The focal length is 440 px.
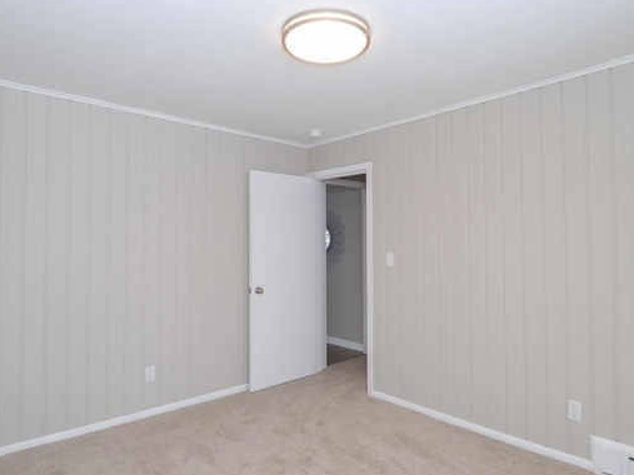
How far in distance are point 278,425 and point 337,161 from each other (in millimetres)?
2399

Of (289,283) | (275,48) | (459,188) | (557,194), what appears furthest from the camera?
(289,283)

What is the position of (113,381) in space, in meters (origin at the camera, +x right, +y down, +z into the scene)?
(-1.50, 1.06, 3.26)

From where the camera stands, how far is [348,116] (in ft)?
11.5

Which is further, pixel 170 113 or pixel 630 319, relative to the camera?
pixel 170 113

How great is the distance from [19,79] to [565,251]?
357cm

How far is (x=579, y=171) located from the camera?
2.60 meters

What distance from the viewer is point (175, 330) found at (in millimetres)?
3592

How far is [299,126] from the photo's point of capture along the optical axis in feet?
12.5

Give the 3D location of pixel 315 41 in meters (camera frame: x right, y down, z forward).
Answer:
(-0.01, -0.92, 2.04)

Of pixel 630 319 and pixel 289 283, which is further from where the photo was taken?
pixel 289 283

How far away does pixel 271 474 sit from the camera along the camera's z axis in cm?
255

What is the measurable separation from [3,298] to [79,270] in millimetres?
461

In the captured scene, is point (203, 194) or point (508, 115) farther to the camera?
point (203, 194)

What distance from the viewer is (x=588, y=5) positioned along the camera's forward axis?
1.85 m

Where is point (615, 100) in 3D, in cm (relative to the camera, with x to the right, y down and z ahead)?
(172, -79, 245)

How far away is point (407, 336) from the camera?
3.58 m

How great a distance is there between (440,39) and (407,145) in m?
1.43

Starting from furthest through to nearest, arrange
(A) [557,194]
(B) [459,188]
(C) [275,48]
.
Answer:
1. (B) [459,188]
2. (A) [557,194]
3. (C) [275,48]

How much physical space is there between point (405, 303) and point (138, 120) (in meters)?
2.57

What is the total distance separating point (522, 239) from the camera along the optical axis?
287 centimetres

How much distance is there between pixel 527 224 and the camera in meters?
2.84

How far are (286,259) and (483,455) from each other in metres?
2.30
